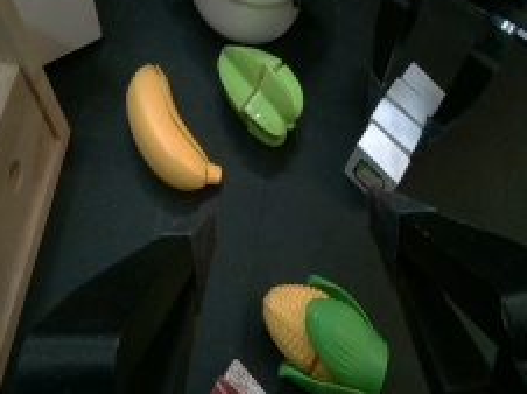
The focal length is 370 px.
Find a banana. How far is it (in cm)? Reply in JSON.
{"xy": [166, 127], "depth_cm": 26.7}
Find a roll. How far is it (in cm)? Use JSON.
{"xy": [409, 117], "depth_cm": 29.4}
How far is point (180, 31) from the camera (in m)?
0.343
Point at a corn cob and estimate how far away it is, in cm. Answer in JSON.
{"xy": [325, 336], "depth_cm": 22.0}
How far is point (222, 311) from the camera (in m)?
0.259
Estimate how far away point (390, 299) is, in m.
0.284
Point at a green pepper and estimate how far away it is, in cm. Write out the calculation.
Pixel: (266, 92)
Edge pixels: (233, 108), (290, 72)
Size in the image = √((290 - 233)² + (108 - 72)²) = 67 px
Real size ≈ 5.1 cm
Distance from the camera = focal length × real size / size in the image = 370 × 5.1 / 67 = 28.2 cm
